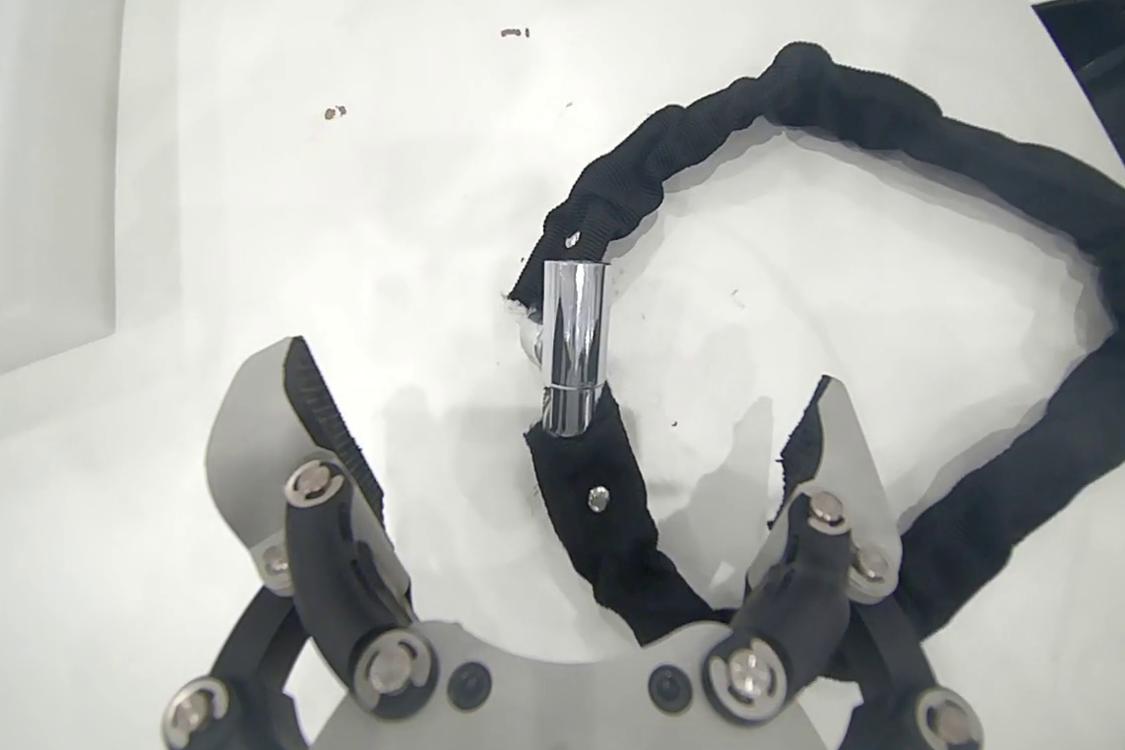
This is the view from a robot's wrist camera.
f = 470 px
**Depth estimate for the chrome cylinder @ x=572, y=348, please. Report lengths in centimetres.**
Around 12.7 cm.

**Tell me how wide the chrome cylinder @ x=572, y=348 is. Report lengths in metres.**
Probably around 0.018 m.

